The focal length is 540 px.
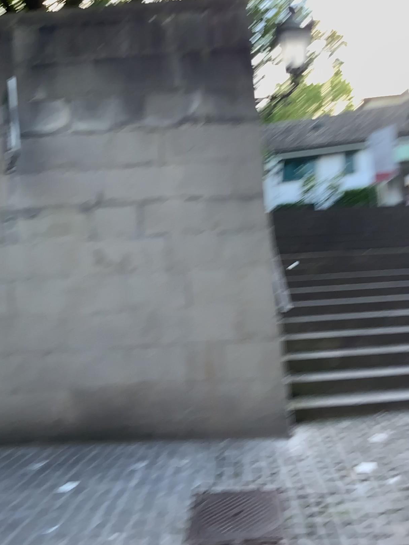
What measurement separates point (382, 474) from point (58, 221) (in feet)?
9.77

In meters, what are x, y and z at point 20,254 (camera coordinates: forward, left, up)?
(4.31, 1.46, 0.14)

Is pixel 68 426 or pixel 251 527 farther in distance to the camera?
pixel 68 426

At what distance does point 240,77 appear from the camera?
14.0 ft

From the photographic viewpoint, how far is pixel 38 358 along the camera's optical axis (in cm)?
426

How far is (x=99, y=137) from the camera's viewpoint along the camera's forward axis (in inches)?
169

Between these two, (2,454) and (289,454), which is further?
(2,454)

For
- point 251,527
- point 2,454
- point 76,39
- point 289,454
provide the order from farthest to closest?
point 76,39
point 2,454
point 289,454
point 251,527

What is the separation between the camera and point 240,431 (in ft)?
13.7

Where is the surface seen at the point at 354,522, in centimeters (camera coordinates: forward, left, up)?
(276, -78, -129)

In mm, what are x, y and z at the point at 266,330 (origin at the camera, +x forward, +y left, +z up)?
(4164, -479, -449)

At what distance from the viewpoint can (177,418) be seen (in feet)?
13.7

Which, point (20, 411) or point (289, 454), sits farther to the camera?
point (20, 411)

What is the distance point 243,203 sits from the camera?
13.8ft

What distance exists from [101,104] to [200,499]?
3020 mm

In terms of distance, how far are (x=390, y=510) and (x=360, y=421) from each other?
1515mm

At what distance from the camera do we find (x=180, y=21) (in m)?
4.28

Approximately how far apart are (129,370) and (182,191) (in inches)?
57.9

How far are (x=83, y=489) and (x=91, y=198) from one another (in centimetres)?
216

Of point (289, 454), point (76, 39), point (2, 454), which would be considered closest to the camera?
point (289, 454)

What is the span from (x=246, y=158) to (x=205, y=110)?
19.7 inches

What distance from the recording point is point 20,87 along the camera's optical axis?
4.36m

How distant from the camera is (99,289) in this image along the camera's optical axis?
168 inches
